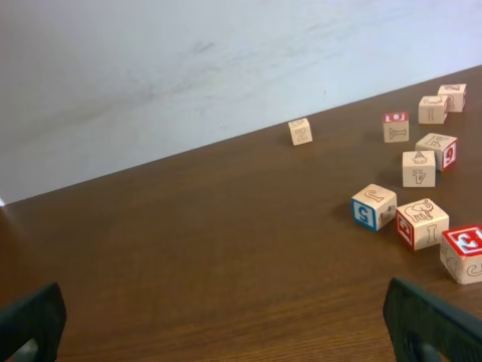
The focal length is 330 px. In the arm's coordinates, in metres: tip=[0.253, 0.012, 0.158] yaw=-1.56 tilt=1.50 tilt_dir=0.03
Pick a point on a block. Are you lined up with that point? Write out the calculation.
Block: pixel (472, 251)
Going straight down, the gripper lands: below the picture
Error right in the picture: about 0.147 m
Error up in the picture: about 0.113 m
Picture right, in the arm's axes = (cos(yaw), sin(yaw)) = (cos(-1.56), sin(-1.56)) = (0.011, -1.000)
Picture up, in the arm's axes = (-sin(yaw), cos(yaw)) = (1.000, 0.011)
Move = error right * picture right + error up * picture up = 0.147 * (0.011, -1.000) + 0.113 * (1.000, 0.011) = (0.115, -0.146) m
Goal = tip + move = (0.253, 0.012) + (0.115, -0.146) = (0.368, -0.134) m
Length of the move = sqrt(0.115^2 + (-0.146)^2) = 0.186 m
Lined up (within 0.02 m)? 0.186 >= 0.02, so no
